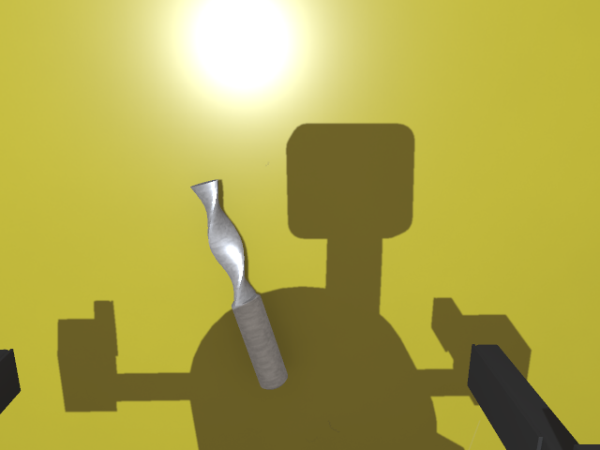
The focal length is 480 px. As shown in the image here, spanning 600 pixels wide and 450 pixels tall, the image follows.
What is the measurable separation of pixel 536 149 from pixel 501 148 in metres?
0.013

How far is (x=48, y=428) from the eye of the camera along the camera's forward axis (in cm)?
18.9

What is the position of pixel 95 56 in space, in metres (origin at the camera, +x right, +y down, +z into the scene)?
(-0.067, -0.055, 0.155)

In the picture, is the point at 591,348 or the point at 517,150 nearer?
the point at 517,150

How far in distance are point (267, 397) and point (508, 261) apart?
0.107 m

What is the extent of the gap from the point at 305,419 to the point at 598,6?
182 millimetres

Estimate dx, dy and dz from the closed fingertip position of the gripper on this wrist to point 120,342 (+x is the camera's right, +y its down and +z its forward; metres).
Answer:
(-0.055, 0.010, 0.066)

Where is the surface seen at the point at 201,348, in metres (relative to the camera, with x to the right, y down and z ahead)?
(-0.038, 0.047, 0.183)

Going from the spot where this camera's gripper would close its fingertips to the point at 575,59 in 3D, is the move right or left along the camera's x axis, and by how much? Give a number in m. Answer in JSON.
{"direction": "right", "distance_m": 0.106}

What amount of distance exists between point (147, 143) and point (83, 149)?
0.071 feet

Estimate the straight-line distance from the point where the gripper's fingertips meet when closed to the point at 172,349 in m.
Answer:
0.078

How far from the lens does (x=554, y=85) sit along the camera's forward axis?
162 millimetres

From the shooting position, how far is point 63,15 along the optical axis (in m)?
0.151

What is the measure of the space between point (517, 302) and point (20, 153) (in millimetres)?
188

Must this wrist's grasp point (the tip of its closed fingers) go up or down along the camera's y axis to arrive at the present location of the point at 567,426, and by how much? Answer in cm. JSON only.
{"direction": "down", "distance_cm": 4.9}

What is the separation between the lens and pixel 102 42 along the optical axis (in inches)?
6.06

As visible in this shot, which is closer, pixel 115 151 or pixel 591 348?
pixel 115 151

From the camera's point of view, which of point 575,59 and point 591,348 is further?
point 591,348

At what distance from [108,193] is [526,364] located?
17.2 centimetres

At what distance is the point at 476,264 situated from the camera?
0.178 metres

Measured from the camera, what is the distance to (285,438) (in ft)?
0.638

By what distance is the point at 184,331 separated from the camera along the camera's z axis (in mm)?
181

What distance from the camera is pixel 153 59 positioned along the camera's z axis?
0.156 metres

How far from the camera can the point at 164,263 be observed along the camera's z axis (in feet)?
0.570

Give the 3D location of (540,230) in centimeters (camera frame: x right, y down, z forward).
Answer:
(8.9, 0.2, 17.5)
